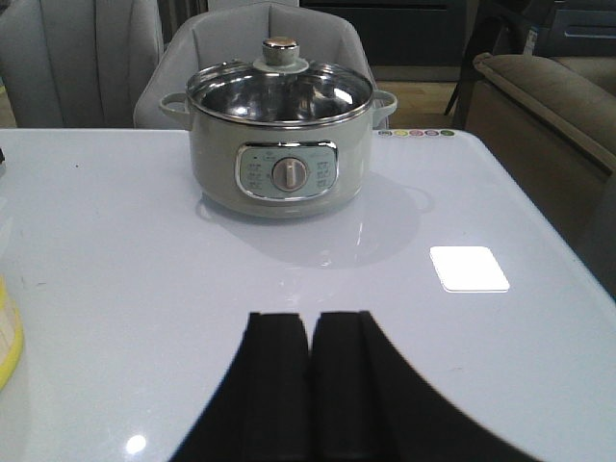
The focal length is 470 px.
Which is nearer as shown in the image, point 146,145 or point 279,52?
point 279,52

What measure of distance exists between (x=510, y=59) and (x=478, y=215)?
1.07 meters

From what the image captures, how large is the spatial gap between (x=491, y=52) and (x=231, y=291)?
5.791 feet

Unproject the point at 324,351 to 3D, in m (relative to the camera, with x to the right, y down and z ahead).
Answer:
(0.004, 0.028, 0.100)

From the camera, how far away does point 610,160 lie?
3.433 feet

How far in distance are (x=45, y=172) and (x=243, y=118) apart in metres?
0.36

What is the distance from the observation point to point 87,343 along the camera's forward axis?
1.453 feet

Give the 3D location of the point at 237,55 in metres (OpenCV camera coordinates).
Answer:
(-0.134, -0.327, 0.946)

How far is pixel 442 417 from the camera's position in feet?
0.25

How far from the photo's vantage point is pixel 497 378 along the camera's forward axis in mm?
425

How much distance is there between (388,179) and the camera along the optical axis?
0.71 meters

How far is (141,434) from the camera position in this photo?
0.37 metres

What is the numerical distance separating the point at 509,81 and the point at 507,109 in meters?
0.09

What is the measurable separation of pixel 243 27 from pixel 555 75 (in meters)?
0.90

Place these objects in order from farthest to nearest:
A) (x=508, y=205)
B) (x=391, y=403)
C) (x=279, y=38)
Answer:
1. (x=508, y=205)
2. (x=279, y=38)
3. (x=391, y=403)

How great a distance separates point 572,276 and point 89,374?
20.11 inches

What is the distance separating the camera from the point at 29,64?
1350mm

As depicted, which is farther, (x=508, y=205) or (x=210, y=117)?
(x=508, y=205)

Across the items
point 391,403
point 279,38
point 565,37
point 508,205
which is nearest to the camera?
point 391,403

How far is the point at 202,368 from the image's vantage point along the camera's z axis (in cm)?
42.2

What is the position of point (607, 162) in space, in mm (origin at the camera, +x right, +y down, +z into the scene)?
(666, -127, 1052)

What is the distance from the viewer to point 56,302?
19.08 inches

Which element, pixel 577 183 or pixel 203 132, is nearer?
pixel 203 132
